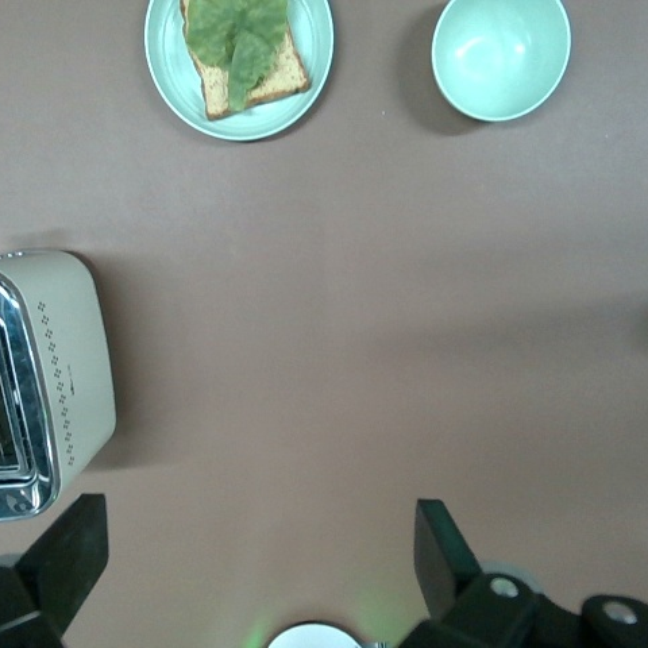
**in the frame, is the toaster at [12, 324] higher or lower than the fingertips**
higher

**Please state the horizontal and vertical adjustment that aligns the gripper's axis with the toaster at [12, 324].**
23.8 cm left, then 4.1 cm up

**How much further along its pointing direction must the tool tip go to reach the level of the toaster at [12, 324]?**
29.8 cm

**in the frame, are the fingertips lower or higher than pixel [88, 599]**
higher

